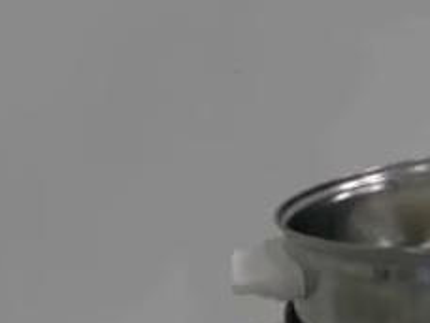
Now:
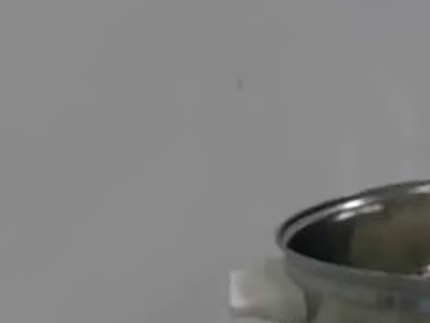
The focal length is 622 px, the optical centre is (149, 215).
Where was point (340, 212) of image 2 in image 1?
[337, 193]
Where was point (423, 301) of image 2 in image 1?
[418, 272]
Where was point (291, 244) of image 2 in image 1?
[290, 224]
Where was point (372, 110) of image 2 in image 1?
[369, 92]
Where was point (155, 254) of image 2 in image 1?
[159, 239]
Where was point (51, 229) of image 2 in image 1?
[56, 217]
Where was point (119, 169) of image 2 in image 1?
[121, 156]
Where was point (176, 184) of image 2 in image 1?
[177, 169]
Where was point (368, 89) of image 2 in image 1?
[364, 71]
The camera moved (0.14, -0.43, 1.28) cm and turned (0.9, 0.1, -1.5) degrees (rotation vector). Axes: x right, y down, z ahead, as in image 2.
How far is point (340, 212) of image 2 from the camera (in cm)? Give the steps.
Same point in image 1: (337, 193)
Lens distortion: small
With the camera's turn undone = (337, 193) rotated by (-0.9, -0.1, 1.5) degrees = (336, 208)
Disparity in x = 336 - 340 = -4 px, too small to triangulate
Depth by eye: about 47.0 cm
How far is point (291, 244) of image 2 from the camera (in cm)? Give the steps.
Same point in image 1: (290, 224)
Lens distortion: small
With the camera's turn undone = (290, 224) rotated by (-0.9, -0.1, 1.5) degrees = (289, 237)
Disparity in y = 237 - 244 = -7 px, too small to triangulate
Depth by eye: about 42.0 cm
